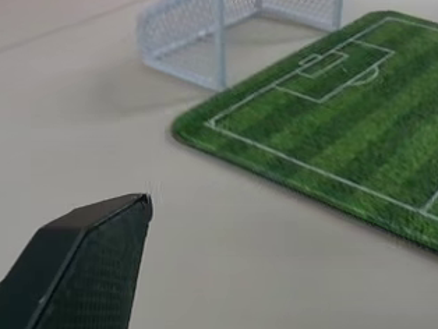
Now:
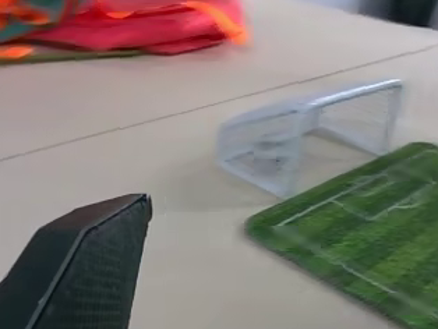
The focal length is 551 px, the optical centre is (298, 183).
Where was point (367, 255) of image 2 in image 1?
[313, 141]
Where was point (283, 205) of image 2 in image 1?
[218, 98]
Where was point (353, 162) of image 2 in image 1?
[301, 42]
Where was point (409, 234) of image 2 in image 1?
[362, 113]
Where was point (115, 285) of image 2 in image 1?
on the gripper
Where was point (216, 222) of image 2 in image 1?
[141, 126]
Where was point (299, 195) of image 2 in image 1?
[237, 85]
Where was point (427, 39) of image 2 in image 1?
out of view
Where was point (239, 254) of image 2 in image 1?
[165, 158]
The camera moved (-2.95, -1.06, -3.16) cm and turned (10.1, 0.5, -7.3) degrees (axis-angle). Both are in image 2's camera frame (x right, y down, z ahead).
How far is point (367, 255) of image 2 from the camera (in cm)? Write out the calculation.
In image 1: (313, 141)
Lens distortion: small
Corrected for the turn = (313, 141) rotated by (-10.1, -0.5, 7.3) degrees = (307, 240)
Shift in x = 307 − 367 = -60 px
Pixels from centre = 307 − 298 = 9 px
Depth = (focal length × move right − pixels from centre × move ahead) / shift = (551 × (-2.95) − 9 × (-3.16)) / (-60) = (-1625.45 − (-28.44)) / (-60) = -1597.01 / (-60) = 26.6 cm
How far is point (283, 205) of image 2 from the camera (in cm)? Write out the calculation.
In image 1: (218, 98)
Lens distortion: small
Corrected for the turn = (218, 98) rotated by (-10.1, -0.5, 7.3) degrees = (219, 186)
Shift in x = 219 − 283 = -64 px
Pixels from centre = 219 − 298 = -79 px
Depth = (focal length × move right − pixels from centre × move ahead) / shift = (551 × (-2.95) − (-79) × (-3.16)) / (-64) = (-1625.45 − 249.64) / (-64) = -1875.09 / (-64) = 29.3 cm
